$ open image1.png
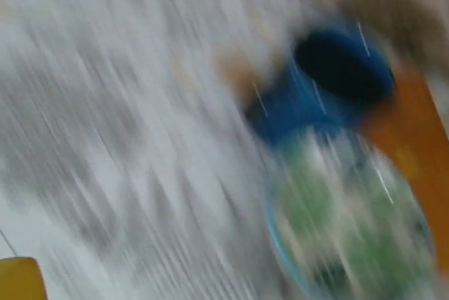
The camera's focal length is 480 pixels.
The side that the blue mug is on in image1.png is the right.
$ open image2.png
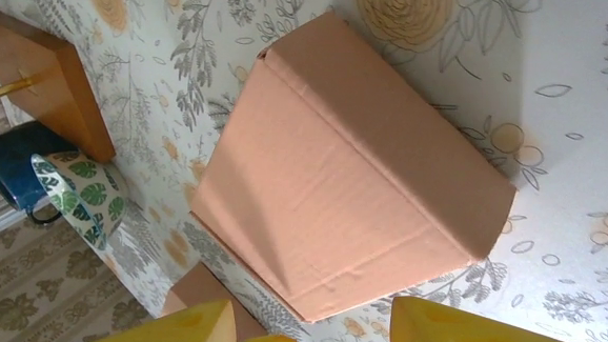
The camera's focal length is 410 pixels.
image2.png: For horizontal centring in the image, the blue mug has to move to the right.
